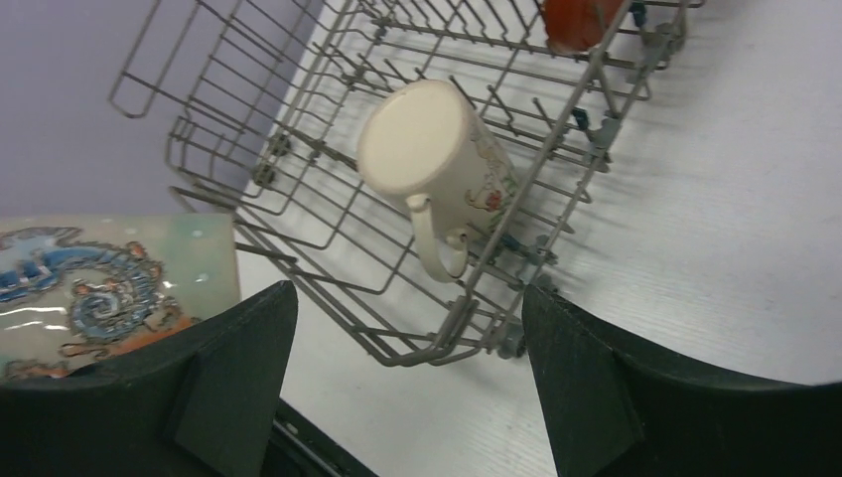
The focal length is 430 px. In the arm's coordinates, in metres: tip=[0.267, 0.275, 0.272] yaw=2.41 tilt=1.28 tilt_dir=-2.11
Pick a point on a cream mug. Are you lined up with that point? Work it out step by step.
Cream mug: at (434, 163)
Where the gripper would land, going straight down: (585, 351)
Offset right in the picture ≈ -0.057 m
Offset up in the picture ≈ 0.123 m
Picture right, in the arm's axes = (cos(yaw), sin(yaw)) = (cos(2.41), sin(2.41)) = (-0.744, 0.668)
Picture up, in the arm's axes = (-sin(yaw), cos(yaw)) = (-0.668, -0.744)
Move = offset right × picture right + offset up × picture up = -0.057 × (-0.744, 0.668) + 0.123 × (-0.668, -0.744) = (-0.040, -0.130) m
Target = tip + move = (0.267, 0.275) + (-0.040, -0.130) = (0.227, 0.145) m
Distance to move = √((-0.040)² + (-0.130)²) = 0.136 m
Lined up (within 0.02 m)? 0.136 ≥ 0.02, so no
